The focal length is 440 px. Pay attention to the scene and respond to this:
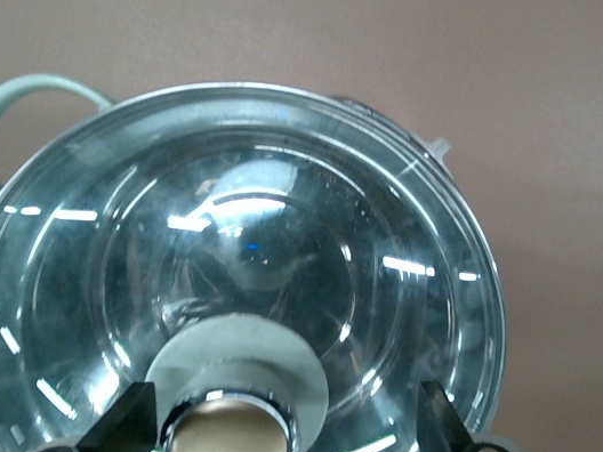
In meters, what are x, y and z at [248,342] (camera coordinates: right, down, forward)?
(-0.020, 0.044, 0.166)

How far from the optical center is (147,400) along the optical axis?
14.6 cm

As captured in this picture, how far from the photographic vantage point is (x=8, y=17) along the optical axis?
0.295 m

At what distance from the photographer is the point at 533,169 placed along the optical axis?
33.6 centimetres

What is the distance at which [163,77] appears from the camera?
1.008 feet

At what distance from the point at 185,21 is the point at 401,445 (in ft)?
0.965

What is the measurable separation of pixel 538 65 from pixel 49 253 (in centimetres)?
34.3

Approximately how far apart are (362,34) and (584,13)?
168mm

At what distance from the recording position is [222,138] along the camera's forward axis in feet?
0.653

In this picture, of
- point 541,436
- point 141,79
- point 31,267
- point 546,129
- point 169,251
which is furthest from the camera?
point 541,436

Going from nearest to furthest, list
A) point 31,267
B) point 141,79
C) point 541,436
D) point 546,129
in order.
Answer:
1. point 31,267
2. point 141,79
3. point 546,129
4. point 541,436

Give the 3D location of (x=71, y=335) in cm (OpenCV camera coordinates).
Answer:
(-11.7, 5.5, 22.8)

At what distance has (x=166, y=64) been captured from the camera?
306mm

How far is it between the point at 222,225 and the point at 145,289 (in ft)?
0.181

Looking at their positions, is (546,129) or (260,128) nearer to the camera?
(260,128)

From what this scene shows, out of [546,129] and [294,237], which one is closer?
[294,237]

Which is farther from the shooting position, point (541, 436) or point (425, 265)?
point (541, 436)

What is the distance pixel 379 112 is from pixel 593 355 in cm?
27.5

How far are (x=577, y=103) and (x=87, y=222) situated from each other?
0.347 meters

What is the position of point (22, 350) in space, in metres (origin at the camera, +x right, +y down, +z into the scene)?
(-0.132, 0.059, 0.212)

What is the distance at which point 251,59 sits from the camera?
12.15 inches

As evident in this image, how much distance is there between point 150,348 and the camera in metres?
0.256

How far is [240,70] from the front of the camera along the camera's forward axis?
30.9 cm
